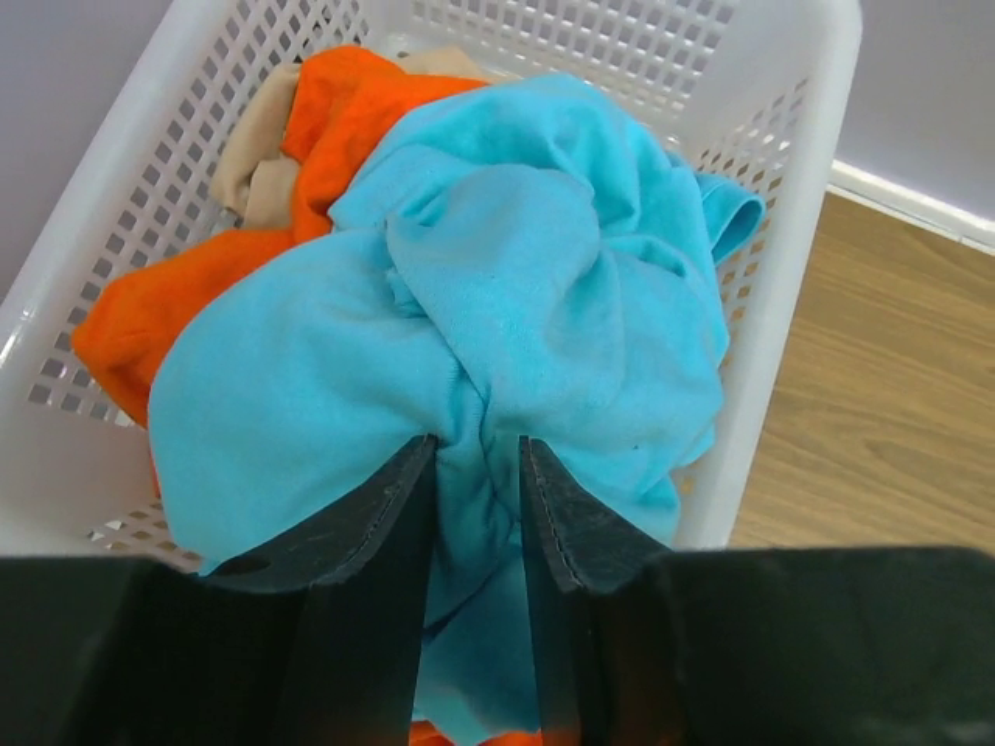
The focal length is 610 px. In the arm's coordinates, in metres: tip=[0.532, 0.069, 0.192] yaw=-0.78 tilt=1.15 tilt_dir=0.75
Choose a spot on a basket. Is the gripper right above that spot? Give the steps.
Basket: pixel (737, 84)
Going straight down, the gripper lands at: (477, 448)
Gap right in the picture ≈ 0.135 m
Gap up in the picture ≈ 0.201 m
Picture right, in the arm's axes = (cos(yaw), sin(yaw)) = (cos(-0.78), sin(-0.78)) = (0.711, -0.703)
Picture up, in the arm's axes = (-sin(yaw), cos(yaw)) = (0.703, 0.711)
Move = gap right * picture right + gap up * picture up = 0.135 * (0.711, -0.703) + 0.201 * (0.703, 0.711) = (0.237, 0.048) m
New position = tip + move = (0.532, 0.069) + (0.237, 0.048) = (0.769, 0.117) m
Distance to move = sqrt(0.237^2 + 0.048^2) = 0.242 m
Lined up (within 0.02 m)? 0.242 >= 0.02, so no
